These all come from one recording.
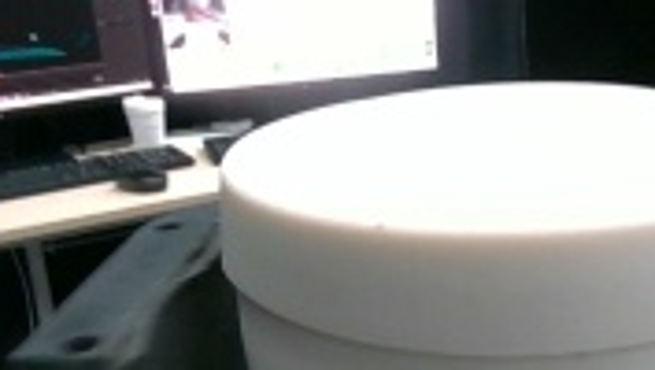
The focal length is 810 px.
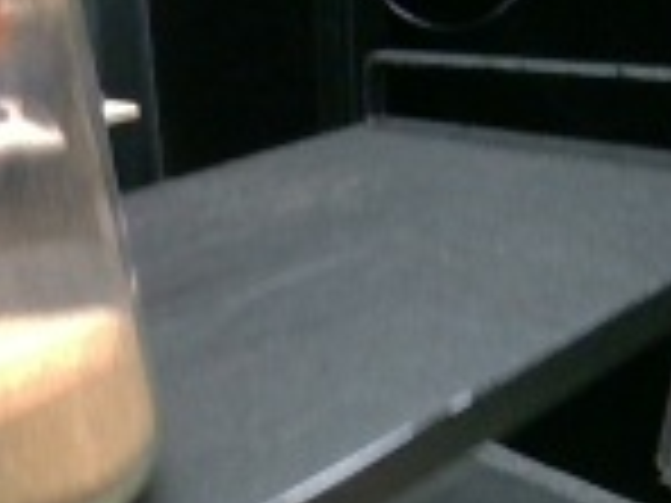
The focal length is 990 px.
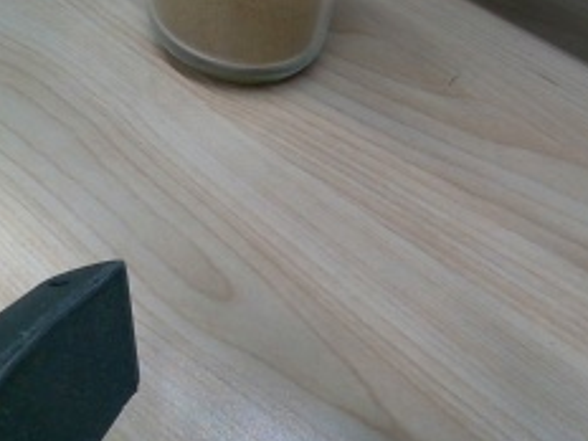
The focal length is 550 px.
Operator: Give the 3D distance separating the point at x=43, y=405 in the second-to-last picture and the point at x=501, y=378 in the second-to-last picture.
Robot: Around 0.11 m
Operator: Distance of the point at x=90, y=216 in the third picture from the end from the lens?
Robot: Around 1.29 m
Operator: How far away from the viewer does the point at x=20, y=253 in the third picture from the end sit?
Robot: Around 1.65 m
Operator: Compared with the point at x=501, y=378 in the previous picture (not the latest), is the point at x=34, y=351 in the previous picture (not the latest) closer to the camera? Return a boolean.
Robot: True
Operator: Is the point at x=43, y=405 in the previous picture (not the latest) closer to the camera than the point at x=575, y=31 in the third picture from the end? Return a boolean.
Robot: True
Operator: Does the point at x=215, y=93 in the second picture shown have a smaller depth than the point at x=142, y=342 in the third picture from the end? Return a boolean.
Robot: False
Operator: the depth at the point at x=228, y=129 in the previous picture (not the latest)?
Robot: Around 1.68 m
